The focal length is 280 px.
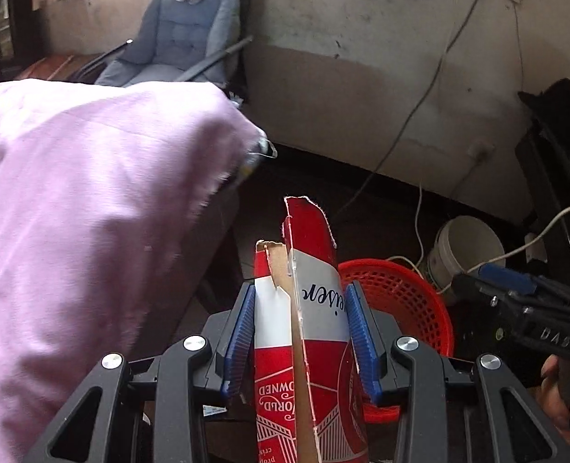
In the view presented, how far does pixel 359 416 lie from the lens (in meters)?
0.084

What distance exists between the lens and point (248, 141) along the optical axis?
8.40 inches

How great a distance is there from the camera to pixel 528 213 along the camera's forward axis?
91.3 cm

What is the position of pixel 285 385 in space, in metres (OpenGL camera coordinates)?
(0.000, -0.051, -0.083)

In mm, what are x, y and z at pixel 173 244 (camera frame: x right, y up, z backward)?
(-67, -8, -161)

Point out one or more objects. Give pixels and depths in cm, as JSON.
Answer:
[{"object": "pink cloth", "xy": [63, 219], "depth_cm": 12.9}, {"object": "torn red-and-white carton", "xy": [311, 338], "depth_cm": 9.1}]

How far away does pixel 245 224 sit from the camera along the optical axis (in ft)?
3.482

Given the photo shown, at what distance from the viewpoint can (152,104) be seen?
0.624 ft

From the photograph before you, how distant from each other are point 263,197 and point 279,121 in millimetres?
313

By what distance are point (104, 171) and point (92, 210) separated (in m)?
0.031

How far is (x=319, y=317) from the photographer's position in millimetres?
98

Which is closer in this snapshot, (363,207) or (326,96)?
(326,96)

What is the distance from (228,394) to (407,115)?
3.260 ft

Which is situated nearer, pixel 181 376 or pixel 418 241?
pixel 181 376

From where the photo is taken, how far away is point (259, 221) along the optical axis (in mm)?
1073

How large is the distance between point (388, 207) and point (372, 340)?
3.770 feet

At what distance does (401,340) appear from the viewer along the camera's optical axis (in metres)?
0.076

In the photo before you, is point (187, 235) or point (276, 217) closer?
point (187, 235)
